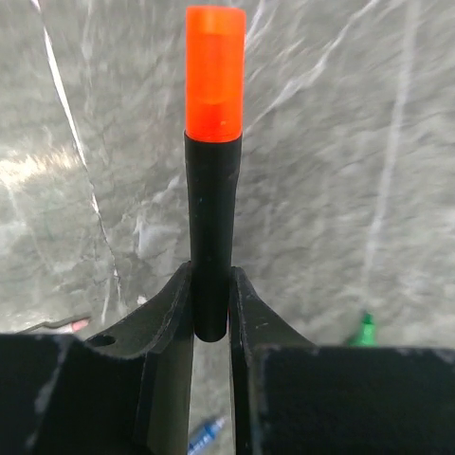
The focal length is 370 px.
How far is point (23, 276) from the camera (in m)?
0.182
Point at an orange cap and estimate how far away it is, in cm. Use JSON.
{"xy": [215, 27], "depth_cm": 8.1}
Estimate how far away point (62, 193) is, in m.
0.182
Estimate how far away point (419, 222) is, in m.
0.246
